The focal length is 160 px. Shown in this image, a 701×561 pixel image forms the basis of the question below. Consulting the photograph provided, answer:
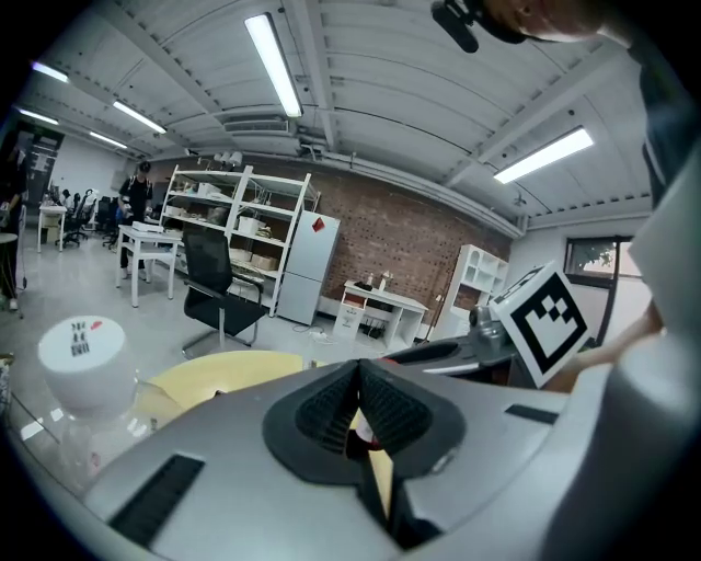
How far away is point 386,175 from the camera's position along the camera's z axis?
87.50 inches

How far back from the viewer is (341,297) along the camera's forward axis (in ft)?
8.91

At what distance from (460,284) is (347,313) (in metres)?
2.03

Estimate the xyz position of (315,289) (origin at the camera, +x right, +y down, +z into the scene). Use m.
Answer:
(-0.474, 0.152, 2.106)

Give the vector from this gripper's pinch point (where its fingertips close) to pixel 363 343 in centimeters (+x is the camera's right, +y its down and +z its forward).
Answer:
(13.9, 86.7, 211.8)

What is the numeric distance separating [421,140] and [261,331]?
3118 millimetres

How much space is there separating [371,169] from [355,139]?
1.836ft

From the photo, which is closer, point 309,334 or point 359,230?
point 309,334

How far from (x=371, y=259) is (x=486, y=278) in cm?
205.6

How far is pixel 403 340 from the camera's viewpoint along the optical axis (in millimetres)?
2470

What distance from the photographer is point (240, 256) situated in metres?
2.08

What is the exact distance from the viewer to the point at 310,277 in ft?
6.85

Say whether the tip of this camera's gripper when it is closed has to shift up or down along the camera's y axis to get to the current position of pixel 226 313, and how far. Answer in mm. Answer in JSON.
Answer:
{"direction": "down", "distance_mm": 209}

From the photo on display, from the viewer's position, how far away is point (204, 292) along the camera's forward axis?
80.5cm

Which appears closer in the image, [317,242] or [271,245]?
[317,242]

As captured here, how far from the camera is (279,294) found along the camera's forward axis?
2.12m

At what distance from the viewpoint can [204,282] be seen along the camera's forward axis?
38.41 inches

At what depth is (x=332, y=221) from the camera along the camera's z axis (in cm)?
201.3

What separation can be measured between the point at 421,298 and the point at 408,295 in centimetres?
24.7

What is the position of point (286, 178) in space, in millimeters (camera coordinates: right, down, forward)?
(-1150, -1744, 2511)

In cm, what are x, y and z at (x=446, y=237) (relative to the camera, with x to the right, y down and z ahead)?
(161.5, -70.7, 259.0)

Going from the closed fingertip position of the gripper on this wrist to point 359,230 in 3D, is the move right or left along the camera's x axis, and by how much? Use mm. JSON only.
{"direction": "right", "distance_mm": 108}

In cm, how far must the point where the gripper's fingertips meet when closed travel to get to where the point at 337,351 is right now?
194.8

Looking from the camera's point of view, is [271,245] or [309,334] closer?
[309,334]

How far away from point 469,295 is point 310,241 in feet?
9.20
